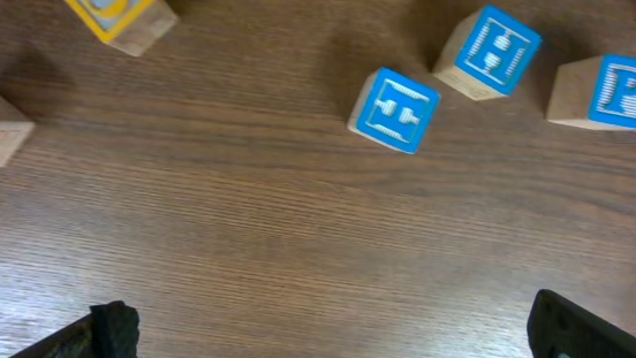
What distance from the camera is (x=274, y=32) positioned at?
0.19 meters

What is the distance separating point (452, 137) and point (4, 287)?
0.846 ft

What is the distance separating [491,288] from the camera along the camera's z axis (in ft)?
0.70

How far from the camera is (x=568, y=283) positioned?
21.4 cm

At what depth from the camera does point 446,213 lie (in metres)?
0.21

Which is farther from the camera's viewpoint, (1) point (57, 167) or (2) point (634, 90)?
(1) point (57, 167)

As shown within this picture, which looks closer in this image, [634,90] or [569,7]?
[634,90]

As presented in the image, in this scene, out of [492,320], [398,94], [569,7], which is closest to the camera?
[398,94]

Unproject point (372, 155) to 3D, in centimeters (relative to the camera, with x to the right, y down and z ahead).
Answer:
(2.9, -1.2, 20.1)

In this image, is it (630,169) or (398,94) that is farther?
(630,169)

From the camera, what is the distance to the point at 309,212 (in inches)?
8.02

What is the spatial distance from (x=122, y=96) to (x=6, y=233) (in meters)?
0.10

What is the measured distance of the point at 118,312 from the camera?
0.09 meters

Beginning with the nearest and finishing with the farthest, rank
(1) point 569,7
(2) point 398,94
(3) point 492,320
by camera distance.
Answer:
(2) point 398,94 → (1) point 569,7 → (3) point 492,320

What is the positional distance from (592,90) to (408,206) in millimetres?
101

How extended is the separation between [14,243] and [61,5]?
12.7 cm

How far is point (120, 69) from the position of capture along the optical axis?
0.19 m

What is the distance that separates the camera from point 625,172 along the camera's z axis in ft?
0.68

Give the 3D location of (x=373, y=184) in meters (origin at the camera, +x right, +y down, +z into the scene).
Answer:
(0.030, 0.003, 0.203)

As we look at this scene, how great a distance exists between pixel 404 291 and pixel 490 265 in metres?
0.05

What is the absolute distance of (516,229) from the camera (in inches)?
8.21

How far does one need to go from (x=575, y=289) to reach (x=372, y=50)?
181 mm

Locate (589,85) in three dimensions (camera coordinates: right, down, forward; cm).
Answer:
(12.7, -4.4, 17.3)
